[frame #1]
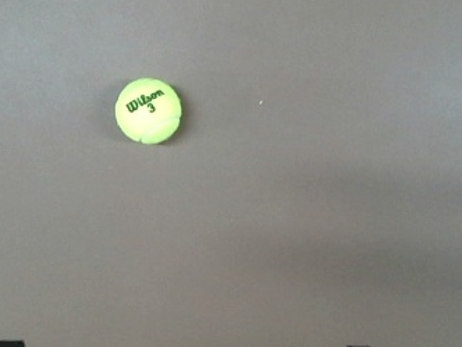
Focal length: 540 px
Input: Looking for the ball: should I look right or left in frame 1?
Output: Left.
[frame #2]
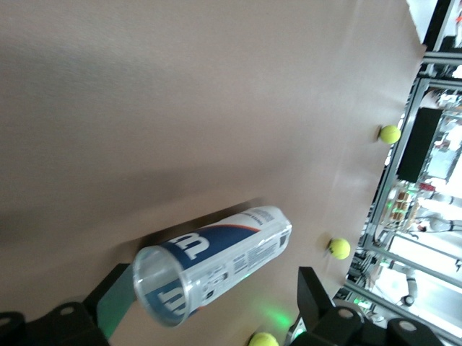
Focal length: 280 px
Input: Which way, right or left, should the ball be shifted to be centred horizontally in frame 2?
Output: Left.
